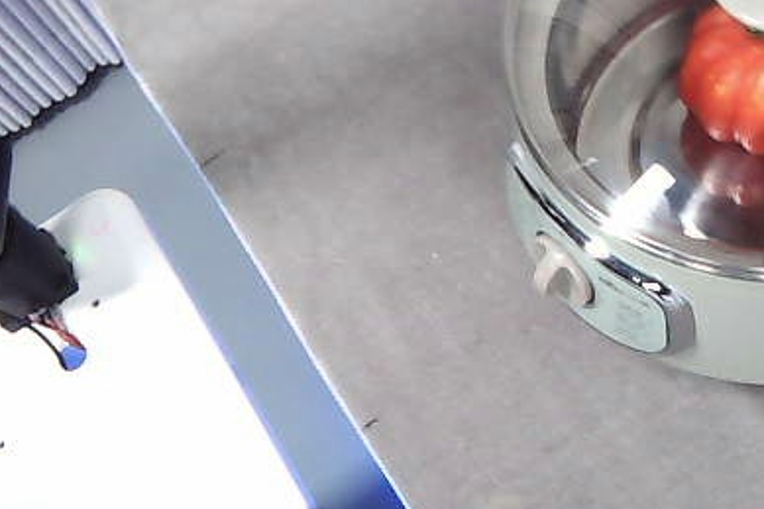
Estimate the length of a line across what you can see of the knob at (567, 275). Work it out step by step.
Real size ≈ 2.8 cm
Endpoints: (537, 261), (592, 288)
Size in the image = √((592 − 537)² + (288 − 261)²) = 61 px
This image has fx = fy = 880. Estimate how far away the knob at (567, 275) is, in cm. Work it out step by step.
Distance = focal length × real size ÷ size in the image = 880 × 2.8 ÷ 61 = 40.4 cm
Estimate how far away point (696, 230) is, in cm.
46.5
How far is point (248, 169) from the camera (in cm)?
57.8
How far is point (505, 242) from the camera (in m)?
0.52
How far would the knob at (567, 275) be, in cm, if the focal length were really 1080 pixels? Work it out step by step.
Distance = focal length × real size ÷ size in the image = 1080 × 2.8 ÷ 61 = 49.6 cm
